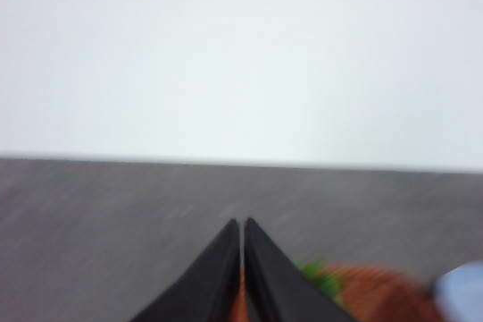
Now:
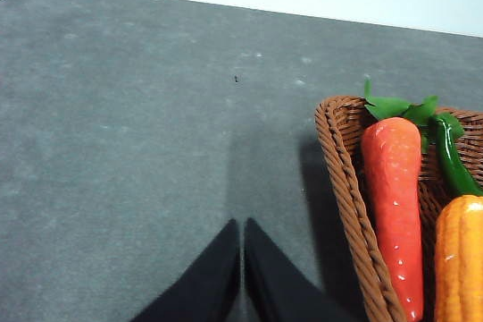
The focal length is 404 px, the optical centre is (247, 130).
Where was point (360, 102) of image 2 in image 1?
hidden
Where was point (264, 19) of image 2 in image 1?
[191, 172]
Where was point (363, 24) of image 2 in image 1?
[277, 167]
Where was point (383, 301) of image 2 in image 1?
out of view
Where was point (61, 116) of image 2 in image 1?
[1, 314]
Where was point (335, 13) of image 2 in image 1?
[252, 160]
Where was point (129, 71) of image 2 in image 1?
[65, 251]
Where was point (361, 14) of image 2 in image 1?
[274, 159]
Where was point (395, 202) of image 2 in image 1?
out of view
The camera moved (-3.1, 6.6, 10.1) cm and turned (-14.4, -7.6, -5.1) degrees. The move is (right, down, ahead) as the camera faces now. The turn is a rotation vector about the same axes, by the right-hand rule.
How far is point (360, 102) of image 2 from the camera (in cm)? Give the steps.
Match in image 1: hidden, so can't triangulate
Estimated depth ≈ 32.4 cm
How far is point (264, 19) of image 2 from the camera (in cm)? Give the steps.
Match in image 1: (191, 172)
Lens distortion: small
Corrected for the turn = (191, 172) rotated by (14.4, 7.6, 5.1) degrees = (246, 67)
Disparity in y = 67 − 19 = 48 px
Pixels from centre = 67 − 130 = -63 px
Depth = (focal length × move down − pixels from centre × move ahead) / disparity = (404 × 6.6 − (-63) × 10.1) / 48 = (2666.4 − (-636.3)) / 48 = 3302.7 / 48 = 68.8 cm
